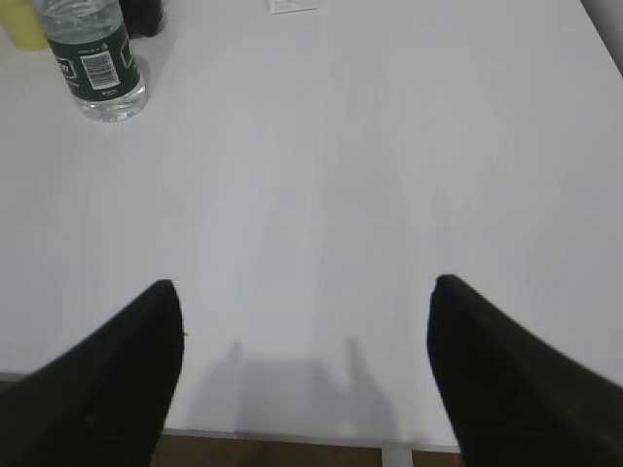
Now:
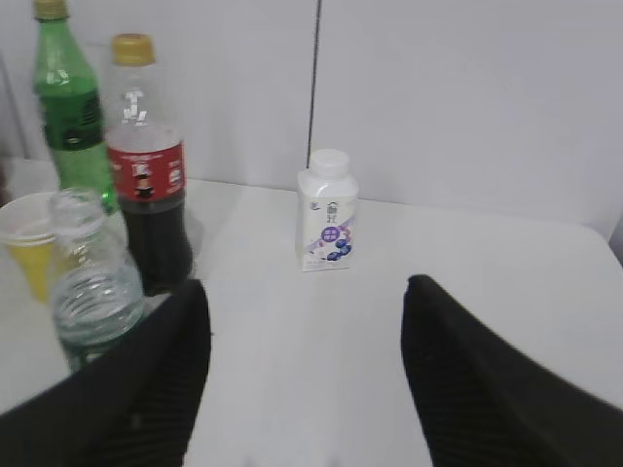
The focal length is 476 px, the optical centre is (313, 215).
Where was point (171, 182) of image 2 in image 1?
out of view
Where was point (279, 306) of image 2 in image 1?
[250, 44]
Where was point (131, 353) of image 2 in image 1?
on the gripper
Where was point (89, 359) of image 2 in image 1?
[79, 63]
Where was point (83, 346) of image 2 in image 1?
[71, 49]
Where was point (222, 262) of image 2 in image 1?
[190, 13]
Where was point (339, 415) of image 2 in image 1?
[310, 116]
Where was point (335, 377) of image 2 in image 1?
[305, 91]
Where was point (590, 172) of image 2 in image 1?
out of view
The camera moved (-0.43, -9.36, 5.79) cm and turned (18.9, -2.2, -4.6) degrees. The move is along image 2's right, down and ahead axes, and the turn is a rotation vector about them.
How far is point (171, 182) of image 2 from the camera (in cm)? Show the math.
Match in image 1: out of view, so can't triangulate
Depth by eye ≈ 39.7 cm
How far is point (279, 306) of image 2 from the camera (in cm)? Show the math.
Match in image 1: (250, 44)
Lens distortion: small
With the camera's turn undone = (250, 44) rotated by (-18.9, 2.2, 4.6) degrees = (279, 205)
Disparity in y = 205 - 306 = -101 px
Pixels from centre = 205 - 215 = -10 px
Depth = (focal length × move down - pixels from centre × move ahead) / disparity = (476 × (-9.36) - (-10) × 5.79) / (-101) = (-4455.36 - (-57.9)) / (-101) = -4397.46 / (-101) = 43.5 cm
